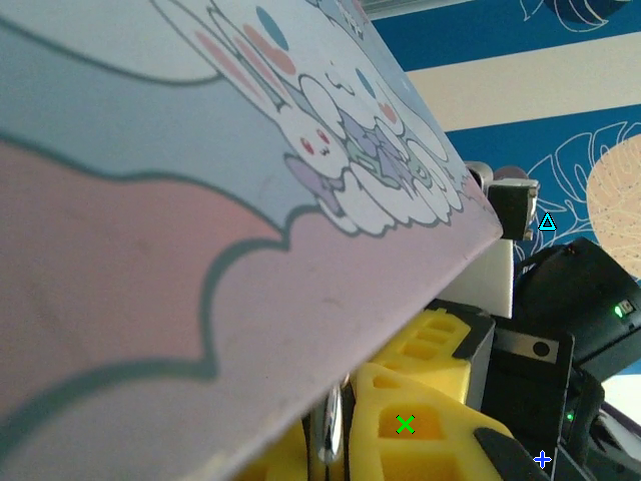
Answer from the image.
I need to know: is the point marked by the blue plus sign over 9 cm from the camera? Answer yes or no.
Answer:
Yes.
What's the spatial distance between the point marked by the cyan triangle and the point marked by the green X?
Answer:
About 66.2 cm.
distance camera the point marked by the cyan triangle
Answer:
About 63.0 cm.
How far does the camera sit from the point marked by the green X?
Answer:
About 7.2 cm.
